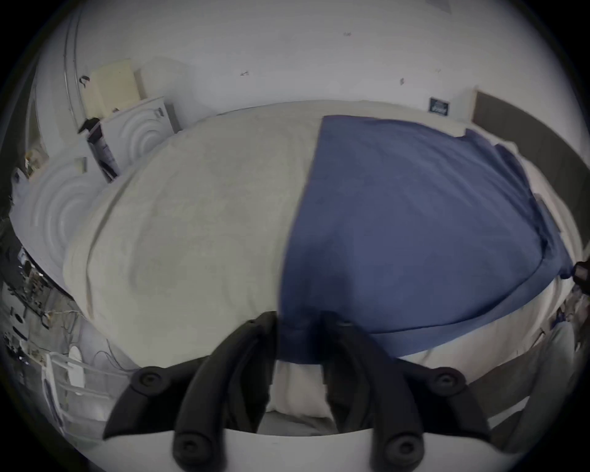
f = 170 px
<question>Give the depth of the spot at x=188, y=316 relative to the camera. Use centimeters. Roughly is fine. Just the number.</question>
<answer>12</answer>
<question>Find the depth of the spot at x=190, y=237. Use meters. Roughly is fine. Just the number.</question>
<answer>0.17</answer>
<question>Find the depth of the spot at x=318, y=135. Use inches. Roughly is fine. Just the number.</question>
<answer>13</answer>
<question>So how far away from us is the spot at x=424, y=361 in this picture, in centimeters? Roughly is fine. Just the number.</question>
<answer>10</answer>
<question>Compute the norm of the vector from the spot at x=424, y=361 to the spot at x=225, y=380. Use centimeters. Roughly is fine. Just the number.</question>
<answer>16</answer>
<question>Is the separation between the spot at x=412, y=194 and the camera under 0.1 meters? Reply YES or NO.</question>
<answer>NO</answer>
